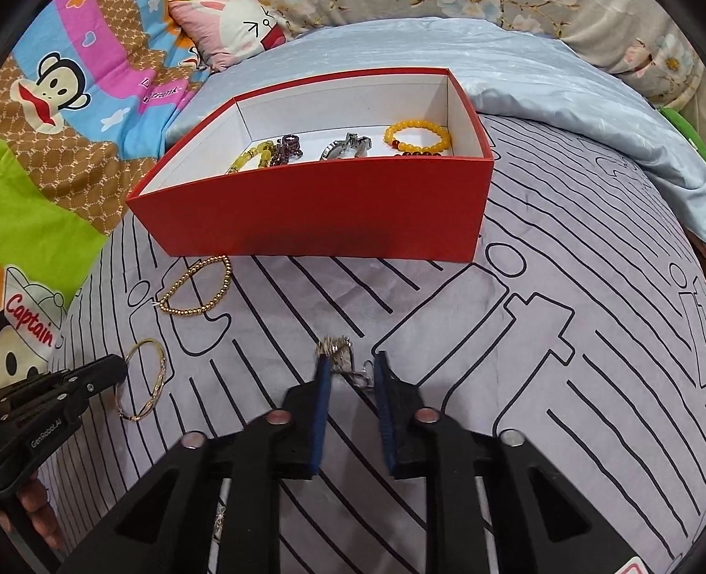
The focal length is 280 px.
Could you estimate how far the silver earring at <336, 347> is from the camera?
134mm
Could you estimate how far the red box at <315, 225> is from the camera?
144mm
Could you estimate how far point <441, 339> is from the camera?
128mm
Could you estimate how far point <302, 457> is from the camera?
63mm
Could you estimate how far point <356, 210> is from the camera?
131mm
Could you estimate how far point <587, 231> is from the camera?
145mm
